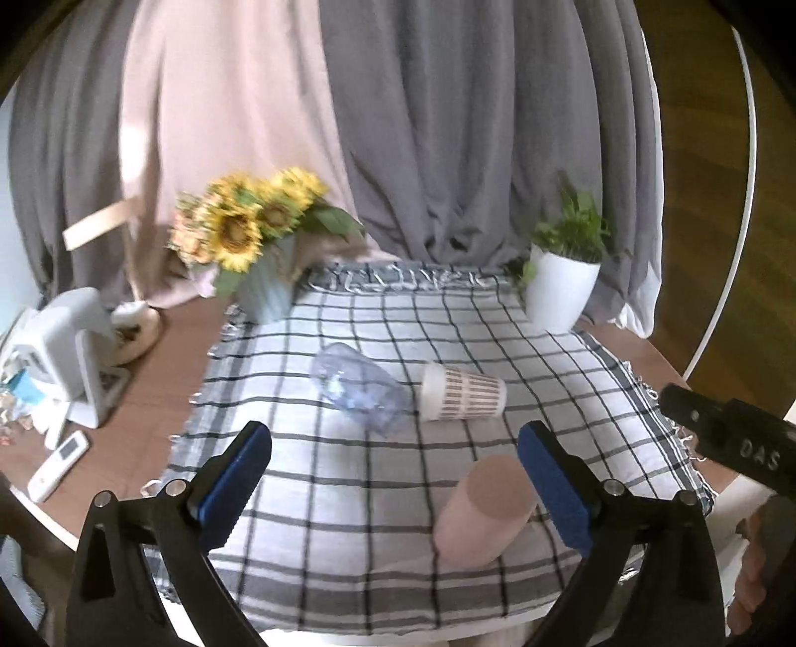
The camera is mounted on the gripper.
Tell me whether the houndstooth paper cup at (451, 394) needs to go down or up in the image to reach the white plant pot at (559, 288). up
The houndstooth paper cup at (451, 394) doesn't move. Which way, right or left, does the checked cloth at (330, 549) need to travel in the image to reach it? right
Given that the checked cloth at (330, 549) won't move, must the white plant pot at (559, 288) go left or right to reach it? left
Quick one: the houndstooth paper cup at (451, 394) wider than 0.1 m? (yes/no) No.
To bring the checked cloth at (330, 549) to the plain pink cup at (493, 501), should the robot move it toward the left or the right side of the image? right
